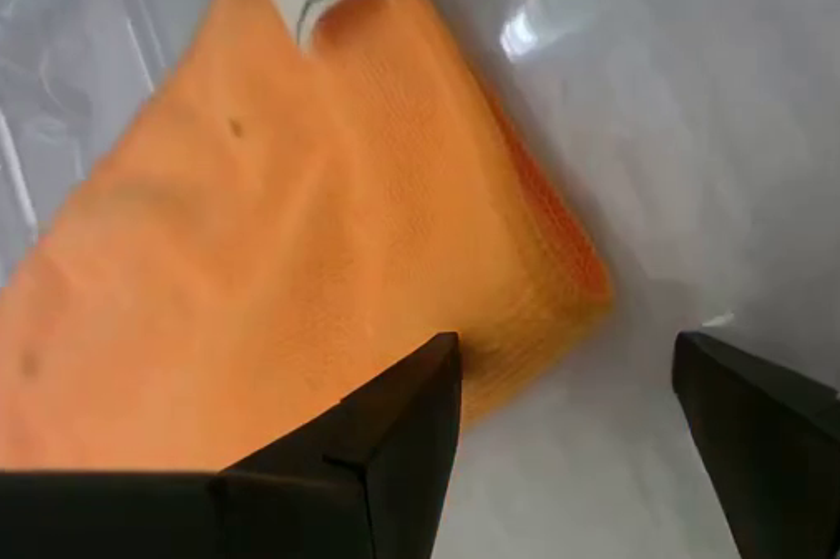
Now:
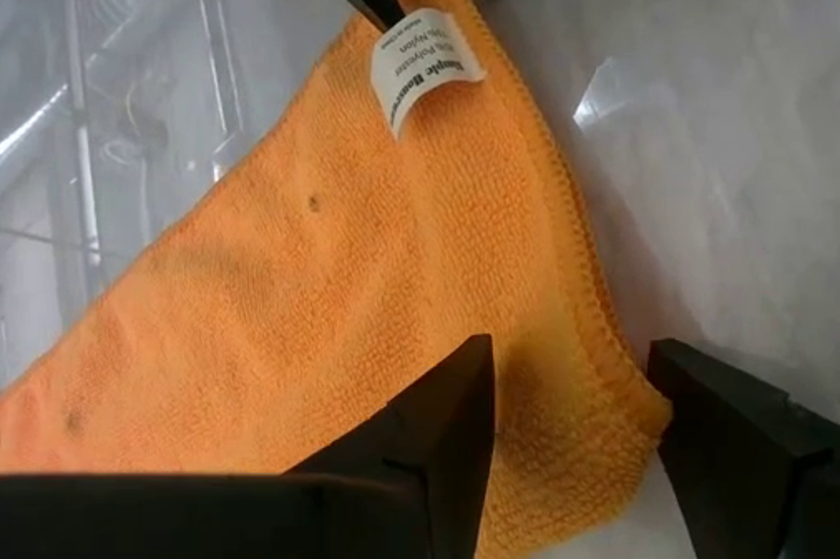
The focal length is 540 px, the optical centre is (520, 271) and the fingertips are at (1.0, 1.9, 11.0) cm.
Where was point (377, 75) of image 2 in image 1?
out of view
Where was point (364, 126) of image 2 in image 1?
[273, 45]
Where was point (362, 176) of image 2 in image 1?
[279, 96]
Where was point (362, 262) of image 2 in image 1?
[289, 181]
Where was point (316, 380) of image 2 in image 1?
[258, 296]
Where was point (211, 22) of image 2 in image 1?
out of view
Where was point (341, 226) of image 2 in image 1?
[264, 148]
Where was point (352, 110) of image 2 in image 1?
[260, 29]
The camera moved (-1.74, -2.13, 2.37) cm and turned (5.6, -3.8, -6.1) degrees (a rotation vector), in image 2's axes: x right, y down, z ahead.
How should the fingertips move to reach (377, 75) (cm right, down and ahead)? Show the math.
Same point in image 1: out of view, so can't triangulate
Estimated depth ≈ 11.9 cm
Right of the camera = (x − centre x) × depth ÷ focal length = (377 − 520) × 11.9 ÷ 540 = -3.2 cm
Down from the camera = (y − centre y) × depth ÷ focal length = (75 − 271) × 11.9 ÷ 540 = -4.3 cm
Offset = (right, down, depth) − fingertips = (-3.2, -4.3, 11.9) − (1.0, 1.9, 11.0) = (-4.2, -6.2, 0.9) cm
Between the fingers? no
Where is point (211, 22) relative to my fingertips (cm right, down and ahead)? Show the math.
Same point in image 1: out of view, so can't triangulate
Estimated depth ≈ 19.1 cm
Right of the camera ≈ -11.1 cm
Down from the camera ≈ -9.0 cm
Offset = (right, down, depth) − fingertips = (-11.1, -9.0, 19.1) − (1.0, 1.9, 11.0) = (-12.1, -10.9, 8.1) cm
Between the fingers? no
